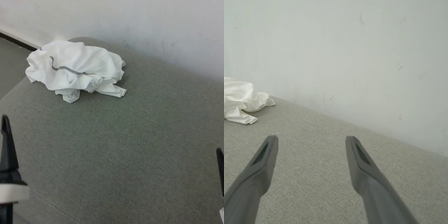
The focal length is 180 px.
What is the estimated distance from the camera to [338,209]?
0.22 metres

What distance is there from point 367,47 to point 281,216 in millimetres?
434

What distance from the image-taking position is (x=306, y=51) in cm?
60.5

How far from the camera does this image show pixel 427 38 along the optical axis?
405 millimetres

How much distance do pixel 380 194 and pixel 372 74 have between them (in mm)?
461

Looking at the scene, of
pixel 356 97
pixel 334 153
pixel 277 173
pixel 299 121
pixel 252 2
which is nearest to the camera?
pixel 277 173

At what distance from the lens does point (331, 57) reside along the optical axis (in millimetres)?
558

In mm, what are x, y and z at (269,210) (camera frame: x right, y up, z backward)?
(-83, -122, -207)

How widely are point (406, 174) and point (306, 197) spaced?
16.0 centimetres

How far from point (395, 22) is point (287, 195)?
42.2 cm

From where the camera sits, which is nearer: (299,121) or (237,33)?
(299,121)

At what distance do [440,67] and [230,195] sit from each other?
45.5 cm

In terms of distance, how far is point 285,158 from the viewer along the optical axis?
291mm

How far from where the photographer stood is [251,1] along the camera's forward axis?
25.90 inches

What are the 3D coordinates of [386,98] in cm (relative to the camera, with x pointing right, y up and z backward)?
(13.4, 3.6, -50.7)

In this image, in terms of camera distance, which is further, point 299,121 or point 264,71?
point 264,71

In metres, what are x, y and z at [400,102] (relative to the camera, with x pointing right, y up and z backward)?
(0.165, 0.023, -0.489)

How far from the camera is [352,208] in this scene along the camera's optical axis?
222mm

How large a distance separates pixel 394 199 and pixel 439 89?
42.6 centimetres

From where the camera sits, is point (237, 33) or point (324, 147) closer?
point (324, 147)

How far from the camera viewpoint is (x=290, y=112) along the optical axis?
473 mm

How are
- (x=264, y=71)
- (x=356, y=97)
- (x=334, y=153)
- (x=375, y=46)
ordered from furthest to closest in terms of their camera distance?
(x=264, y=71)
(x=356, y=97)
(x=375, y=46)
(x=334, y=153)

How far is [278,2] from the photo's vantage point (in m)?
0.59
